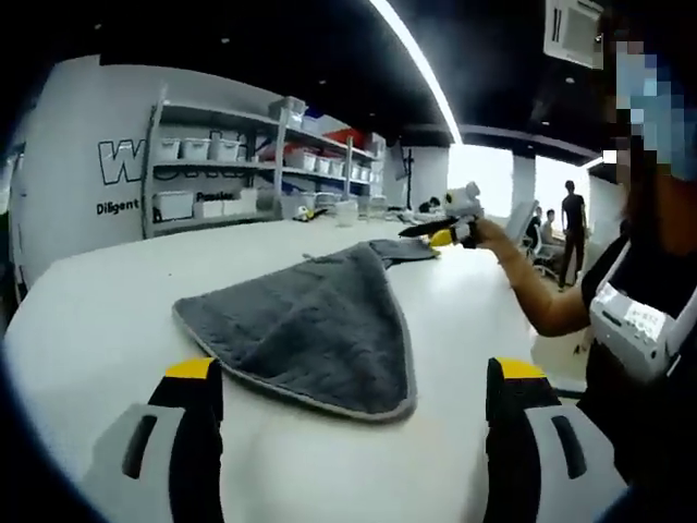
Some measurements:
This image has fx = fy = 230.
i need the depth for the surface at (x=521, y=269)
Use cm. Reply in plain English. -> From the lens, the surface at (x=521, y=269) is about 41.6 centimeters away.
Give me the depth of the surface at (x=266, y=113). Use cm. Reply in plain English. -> From the lens, the surface at (x=266, y=113) is about 273.4 centimeters away.
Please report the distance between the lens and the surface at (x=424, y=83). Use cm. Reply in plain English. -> From where the picture was taken, the surface at (x=424, y=83) is about 277.3 centimeters away.
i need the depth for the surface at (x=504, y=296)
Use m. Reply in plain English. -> The surface at (x=504, y=296) is at a depth of 0.380 meters.
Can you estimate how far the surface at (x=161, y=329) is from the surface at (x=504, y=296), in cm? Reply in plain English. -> The segment joining the surface at (x=504, y=296) and the surface at (x=161, y=329) has a length of 55.9 centimeters.
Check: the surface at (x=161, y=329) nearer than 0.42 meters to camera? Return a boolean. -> true
